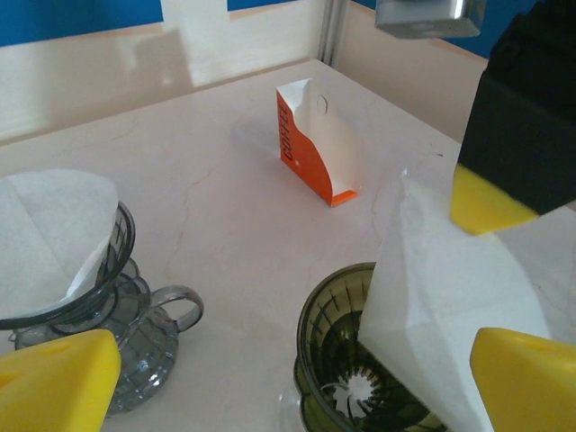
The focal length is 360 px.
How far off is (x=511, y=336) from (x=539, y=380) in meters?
0.01

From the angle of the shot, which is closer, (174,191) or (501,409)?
(501,409)

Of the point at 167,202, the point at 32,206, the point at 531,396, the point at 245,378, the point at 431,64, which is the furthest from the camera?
the point at 431,64

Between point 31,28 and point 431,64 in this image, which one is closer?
point 31,28

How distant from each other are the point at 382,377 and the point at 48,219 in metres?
0.26

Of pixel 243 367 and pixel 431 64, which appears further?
pixel 431 64

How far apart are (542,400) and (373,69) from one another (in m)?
0.83

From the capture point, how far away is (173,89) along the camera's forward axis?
67.0 cm

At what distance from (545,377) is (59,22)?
2.125ft

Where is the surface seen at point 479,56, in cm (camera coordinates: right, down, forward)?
(33.7, -28.1, 61.9)

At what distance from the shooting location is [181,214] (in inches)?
18.41

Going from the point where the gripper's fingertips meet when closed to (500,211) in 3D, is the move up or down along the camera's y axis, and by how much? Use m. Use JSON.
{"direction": "up", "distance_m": 0.036}

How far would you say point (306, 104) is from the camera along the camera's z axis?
0.47m

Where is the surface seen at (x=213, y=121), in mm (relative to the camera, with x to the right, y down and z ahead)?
(-132, -166, 622)

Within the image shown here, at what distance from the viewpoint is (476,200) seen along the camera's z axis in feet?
0.48

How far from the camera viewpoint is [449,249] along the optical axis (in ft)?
0.54

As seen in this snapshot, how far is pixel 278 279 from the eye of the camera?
41.4cm

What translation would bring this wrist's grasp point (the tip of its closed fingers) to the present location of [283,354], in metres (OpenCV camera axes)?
(-0.006, 0.104, 0.261)

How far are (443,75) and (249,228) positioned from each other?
0.50m

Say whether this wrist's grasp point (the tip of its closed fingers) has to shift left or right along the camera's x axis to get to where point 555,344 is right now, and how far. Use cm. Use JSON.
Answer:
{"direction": "right", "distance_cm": 5.9}

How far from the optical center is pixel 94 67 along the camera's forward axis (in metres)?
0.56

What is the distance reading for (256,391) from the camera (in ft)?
1.08

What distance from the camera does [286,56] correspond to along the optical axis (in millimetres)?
801

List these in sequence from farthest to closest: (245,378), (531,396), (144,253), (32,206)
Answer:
(144,253), (245,378), (32,206), (531,396)

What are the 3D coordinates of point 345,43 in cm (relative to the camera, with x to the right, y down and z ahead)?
(13.3, -40.3, 82.6)

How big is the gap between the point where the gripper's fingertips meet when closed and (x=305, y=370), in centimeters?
9.8
